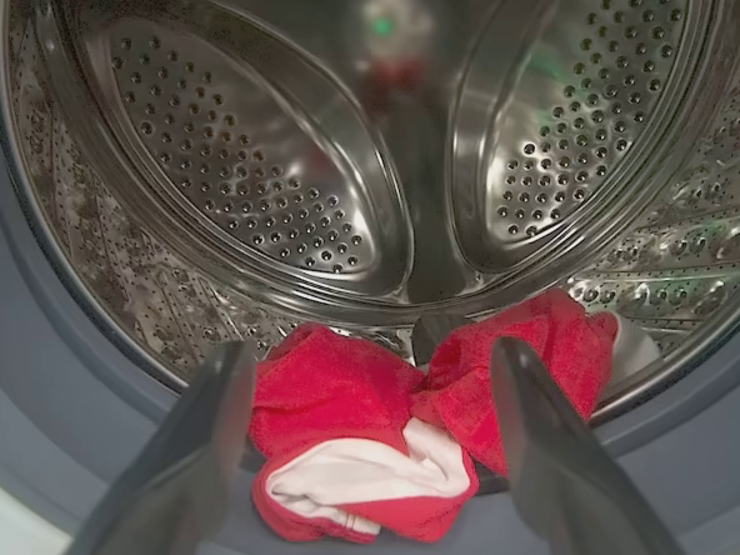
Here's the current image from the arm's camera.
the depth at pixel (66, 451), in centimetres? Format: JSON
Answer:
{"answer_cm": 19.1}
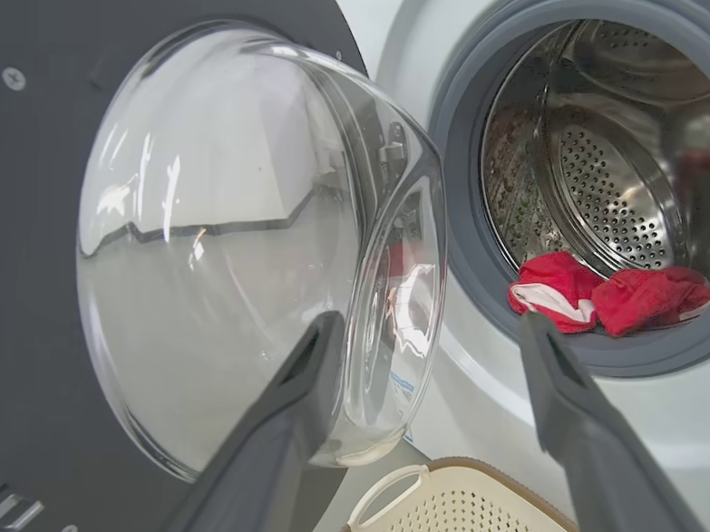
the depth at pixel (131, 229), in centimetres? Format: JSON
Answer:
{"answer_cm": 19.8}
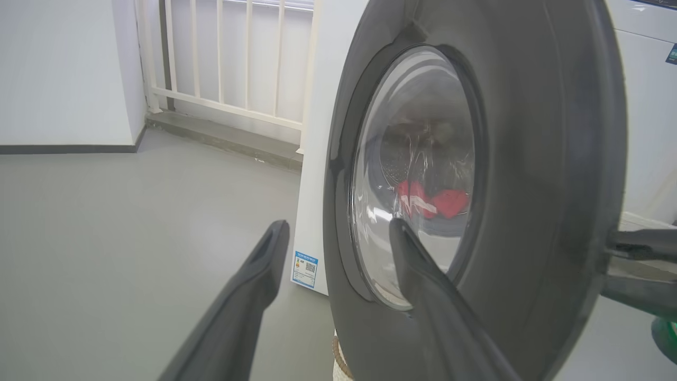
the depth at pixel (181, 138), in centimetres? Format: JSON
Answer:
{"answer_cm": 160.4}
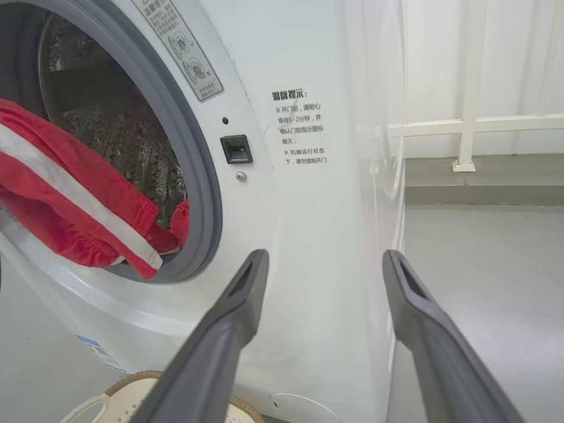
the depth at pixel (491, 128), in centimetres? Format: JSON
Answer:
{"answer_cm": 80.0}
